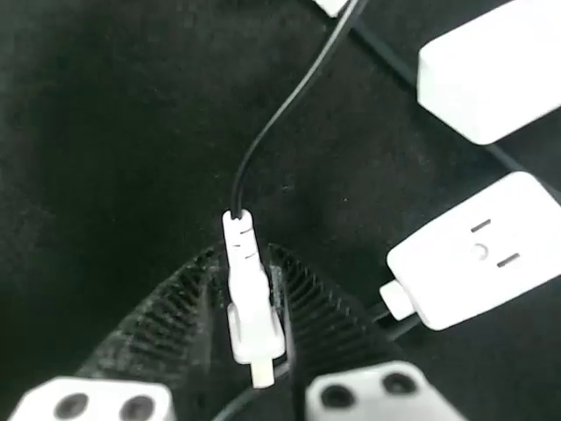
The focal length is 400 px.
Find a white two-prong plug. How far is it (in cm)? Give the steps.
Position in the image: (249, 303)
Edges: (240, 217), (264, 388)
Apparent size = sqrt((264 - 240)^2 + (388 - 217)^2) = 173 px
Physical size ≈ 5.3 cm
Distance = focal length * physical size / apparent size = 400 * 5.3 / 173 = 12.3 cm
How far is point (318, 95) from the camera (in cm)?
13.7
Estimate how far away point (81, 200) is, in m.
0.145
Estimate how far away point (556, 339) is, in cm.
14.2
